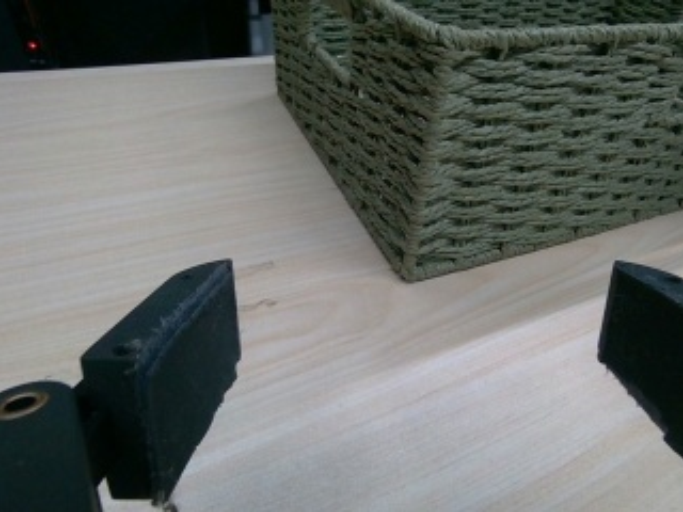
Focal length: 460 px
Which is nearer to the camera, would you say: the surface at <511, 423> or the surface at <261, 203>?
the surface at <511, 423>
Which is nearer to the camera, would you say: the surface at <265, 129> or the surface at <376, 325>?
the surface at <376, 325>
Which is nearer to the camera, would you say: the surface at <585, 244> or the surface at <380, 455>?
the surface at <380, 455>
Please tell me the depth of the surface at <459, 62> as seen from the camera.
17.8 cm
